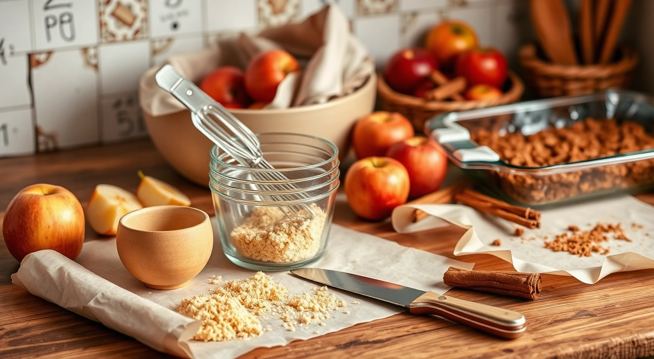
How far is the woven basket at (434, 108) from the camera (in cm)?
128.9
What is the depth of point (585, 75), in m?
1.37
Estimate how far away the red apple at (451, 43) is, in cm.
142.0
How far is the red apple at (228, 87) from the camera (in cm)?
115.8
